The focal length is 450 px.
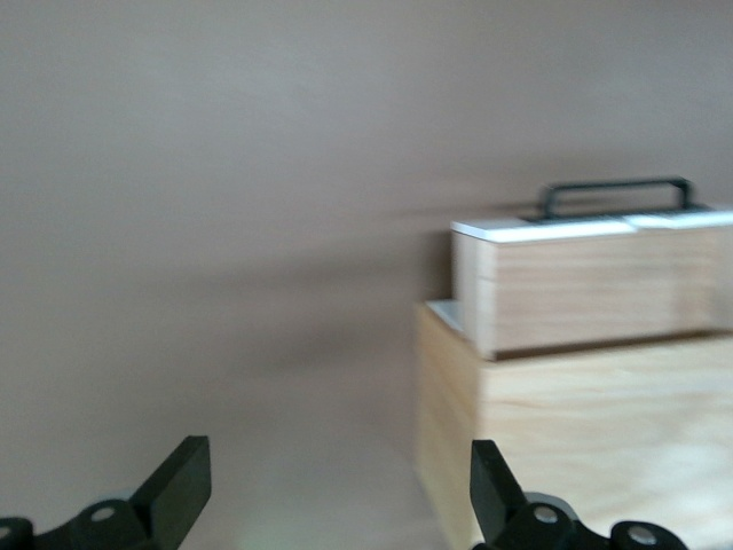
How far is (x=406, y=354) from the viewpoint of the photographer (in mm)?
599

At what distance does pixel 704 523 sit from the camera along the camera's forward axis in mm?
478

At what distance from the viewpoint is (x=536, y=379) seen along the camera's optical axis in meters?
0.40

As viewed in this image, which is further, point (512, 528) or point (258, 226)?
point (258, 226)

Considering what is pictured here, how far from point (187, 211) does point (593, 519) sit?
21.31 inches

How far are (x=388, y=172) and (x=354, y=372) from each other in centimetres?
26.3

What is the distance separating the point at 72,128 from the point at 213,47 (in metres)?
0.17

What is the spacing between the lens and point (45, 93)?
44.4 centimetres

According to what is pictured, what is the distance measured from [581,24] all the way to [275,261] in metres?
0.47

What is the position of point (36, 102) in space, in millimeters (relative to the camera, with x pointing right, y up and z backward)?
(-338, 179, -445)

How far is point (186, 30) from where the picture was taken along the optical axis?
45.5 centimetres

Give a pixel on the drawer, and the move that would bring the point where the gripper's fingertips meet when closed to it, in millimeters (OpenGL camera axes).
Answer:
(584, 287), offset (221, 55, -269)

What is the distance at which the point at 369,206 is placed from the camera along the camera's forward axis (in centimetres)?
54.0

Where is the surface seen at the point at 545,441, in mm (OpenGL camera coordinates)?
(165, -152, -414)

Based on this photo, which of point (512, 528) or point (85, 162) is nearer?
point (512, 528)

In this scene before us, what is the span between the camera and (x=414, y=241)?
564mm

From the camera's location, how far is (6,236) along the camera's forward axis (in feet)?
1.54

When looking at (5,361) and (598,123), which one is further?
(598,123)
